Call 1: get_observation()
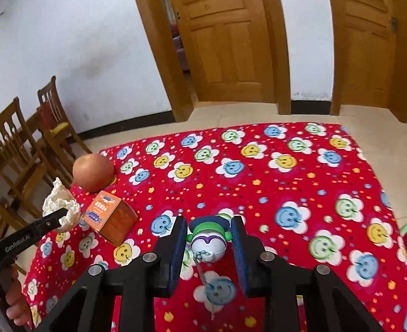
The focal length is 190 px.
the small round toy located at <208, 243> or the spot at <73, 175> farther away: The spot at <73, 175>.
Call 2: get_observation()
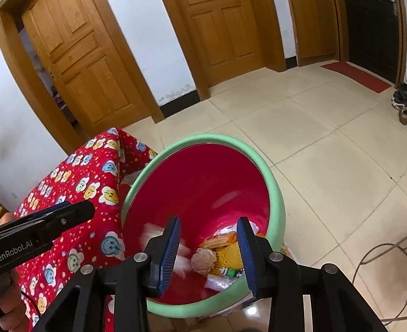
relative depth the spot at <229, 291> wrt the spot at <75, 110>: -137.0 cm.
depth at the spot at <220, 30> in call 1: 122.0 cm.
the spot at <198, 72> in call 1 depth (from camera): 159.2 cm.
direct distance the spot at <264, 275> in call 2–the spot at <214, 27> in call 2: 184.9 cm.
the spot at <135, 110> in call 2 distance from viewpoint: 162.9 cm.
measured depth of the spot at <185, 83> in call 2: 143.2 cm.
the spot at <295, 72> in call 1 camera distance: 107.6 cm.
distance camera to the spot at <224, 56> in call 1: 138.1 cm.
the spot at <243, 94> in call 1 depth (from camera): 155.2 cm.
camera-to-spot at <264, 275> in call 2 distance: 6.7 cm.
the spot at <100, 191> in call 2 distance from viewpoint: 25.4 cm.
